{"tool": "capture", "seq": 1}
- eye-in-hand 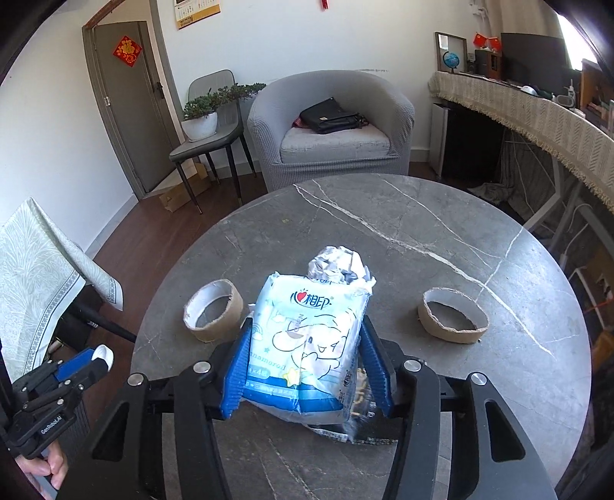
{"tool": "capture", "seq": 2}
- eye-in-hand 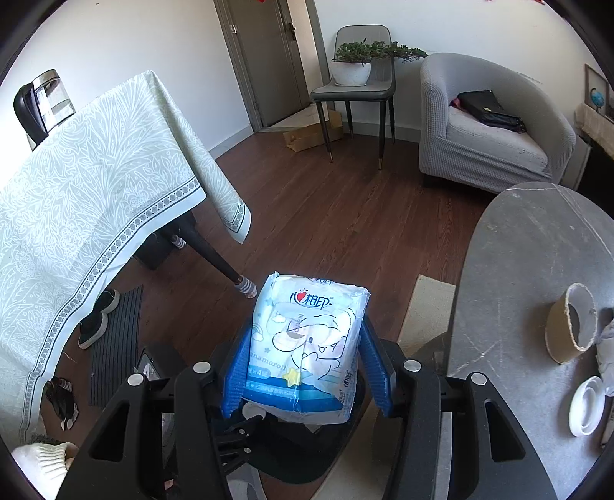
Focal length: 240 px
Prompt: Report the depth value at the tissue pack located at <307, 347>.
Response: Maybe 0.099 m.

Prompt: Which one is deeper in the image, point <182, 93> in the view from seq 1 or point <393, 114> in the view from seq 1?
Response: I think point <182, 93> in the view from seq 1.

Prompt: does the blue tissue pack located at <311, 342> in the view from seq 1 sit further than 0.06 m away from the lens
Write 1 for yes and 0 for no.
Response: 1

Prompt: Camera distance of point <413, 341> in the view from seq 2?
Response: 0.579 m or so.

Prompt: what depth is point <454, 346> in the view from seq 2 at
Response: 0.102 m.

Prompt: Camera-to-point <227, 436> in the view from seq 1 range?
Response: It's 0.123 m away.

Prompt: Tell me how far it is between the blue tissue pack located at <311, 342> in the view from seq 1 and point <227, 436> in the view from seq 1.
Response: Straight line: 0.106 m.

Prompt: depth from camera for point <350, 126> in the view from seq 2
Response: That's 1.408 m.

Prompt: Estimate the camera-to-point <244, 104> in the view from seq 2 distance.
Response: It's roughly 1.743 m from the lens.

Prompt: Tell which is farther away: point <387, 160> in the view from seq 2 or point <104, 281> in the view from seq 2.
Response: Point <387, 160> in the view from seq 2, it's more distant.

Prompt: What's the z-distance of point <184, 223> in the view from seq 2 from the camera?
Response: Depth: 0.524 m.

